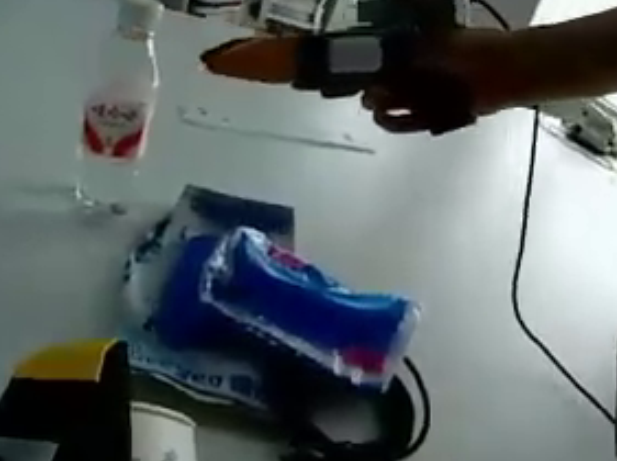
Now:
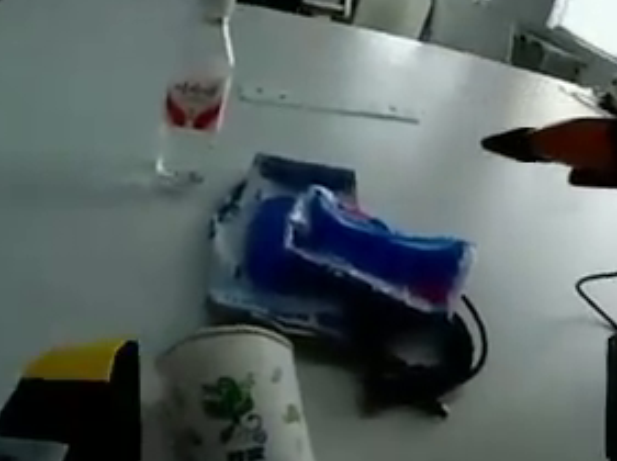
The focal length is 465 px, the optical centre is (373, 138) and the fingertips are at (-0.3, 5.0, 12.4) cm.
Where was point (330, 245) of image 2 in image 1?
[253, 298]
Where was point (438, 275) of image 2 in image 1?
[374, 339]
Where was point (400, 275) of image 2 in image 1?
[331, 338]
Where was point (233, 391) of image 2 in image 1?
out of view
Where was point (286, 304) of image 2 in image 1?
[197, 364]
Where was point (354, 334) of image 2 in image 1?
[273, 404]
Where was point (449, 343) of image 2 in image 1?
[385, 413]
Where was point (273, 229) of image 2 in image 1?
[190, 276]
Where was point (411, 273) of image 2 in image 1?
[344, 336]
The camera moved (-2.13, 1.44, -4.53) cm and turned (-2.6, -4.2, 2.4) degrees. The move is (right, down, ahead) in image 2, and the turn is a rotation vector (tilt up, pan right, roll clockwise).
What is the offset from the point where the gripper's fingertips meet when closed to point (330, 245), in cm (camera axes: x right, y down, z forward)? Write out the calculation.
In image 1: (253, 298)
Lens distortion: too large to triangulate
Depth ~ 33.4 cm
Right of the camera ~ -3.2 cm
Down from the camera ~ 7.9 cm
Offset = (right, down, depth) - fingertips = (-3.2, 7.9, 33.4) - (-0.3, 5.0, 12.4) = (-2.9, 2.9, 21.0) cm
Would the fingertips close on that exact spot? no
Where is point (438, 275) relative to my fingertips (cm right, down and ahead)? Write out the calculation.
In image 1: (374, 339)
Lens distortion: too large to triangulate
Depth ~ 31.8 cm
Right of the camera ~ 4.6 cm
Down from the camera ~ 9.7 cm
Offset = (right, down, depth) - fingertips = (4.6, 9.7, 31.8) - (-0.3, 5.0, 12.4) = (4.9, 4.7, 19.4) cm
Would the fingertips close on that exact spot? no
